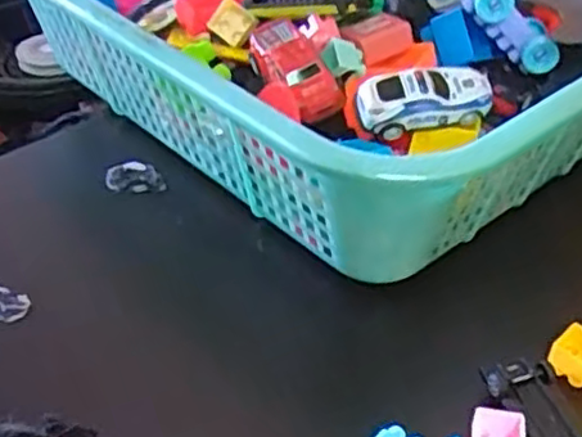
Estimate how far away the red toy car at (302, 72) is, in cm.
40.7
